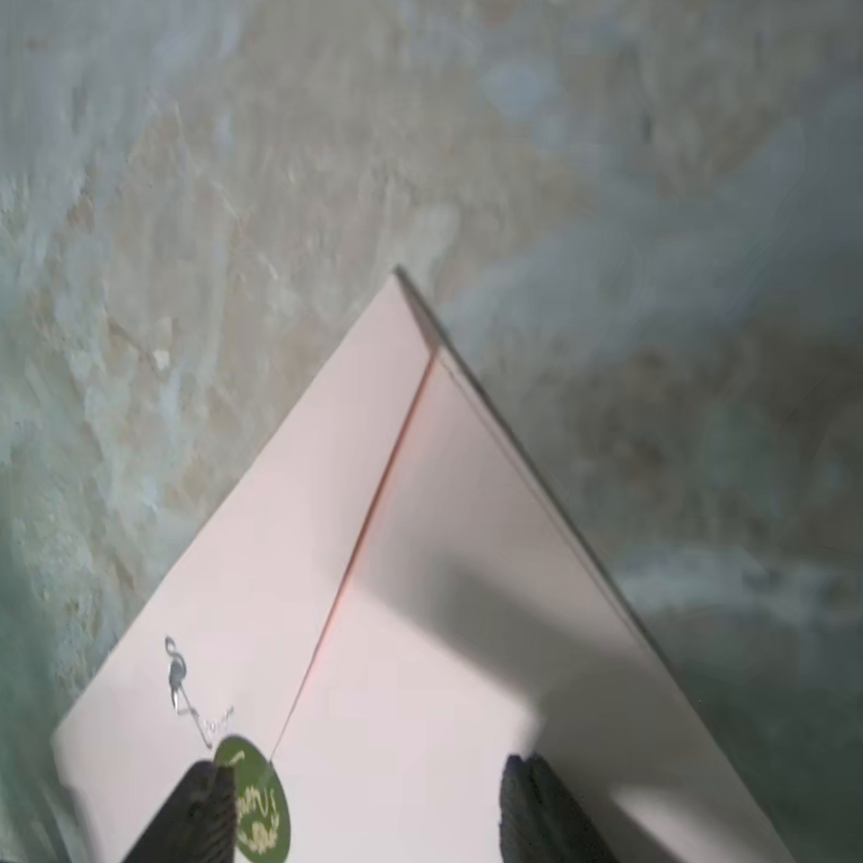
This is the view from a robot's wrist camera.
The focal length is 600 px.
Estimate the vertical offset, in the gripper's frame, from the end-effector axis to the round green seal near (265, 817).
down: 2.2 inches
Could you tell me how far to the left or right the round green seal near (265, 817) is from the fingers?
left: 0.9 inches
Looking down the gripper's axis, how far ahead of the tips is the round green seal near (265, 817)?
1.3 inches
